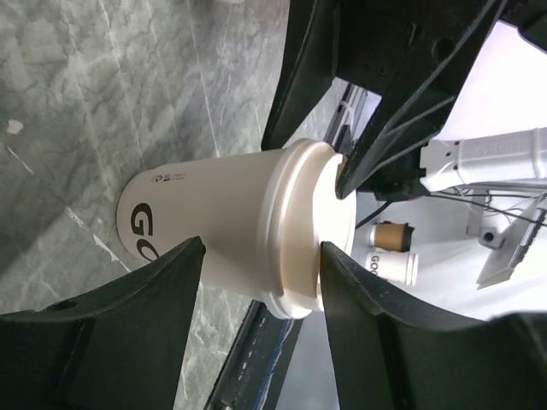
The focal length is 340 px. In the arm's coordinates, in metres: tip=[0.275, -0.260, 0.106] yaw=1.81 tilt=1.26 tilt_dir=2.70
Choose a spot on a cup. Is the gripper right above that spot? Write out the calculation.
Cup: at (262, 209)
Spot straight below the gripper: (159, 236)
Gap right in the image ≈ -0.010 m (measured in the arm's xy plane; from this camera angle, the point appears right of the landing spot)
Gap up in the image ≈ 0.017 m
Image right, in the arm's axes = (cos(yaw), sin(yaw)) = (cos(1.81), sin(1.81)) = (-0.237, 0.972)
Image up, in the arm's axes = (-sin(yaw), cos(yaw)) = (-0.972, -0.237)
Move = gap right × image right + gap up × image up = -0.010 × (-0.237, 0.972) + 0.017 × (-0.972, -0.237) = (-0.014, -0.014) m
New position = tip + move = (0.275, -0.260) + (-0.014, -0.014) = (0.261, -0.274) m
Distance to move = √((-0.014)² + (-0.014)²) = 0.01980 m
Lined up (within 0.02 m)? 0.01980 < 0.02, so yes
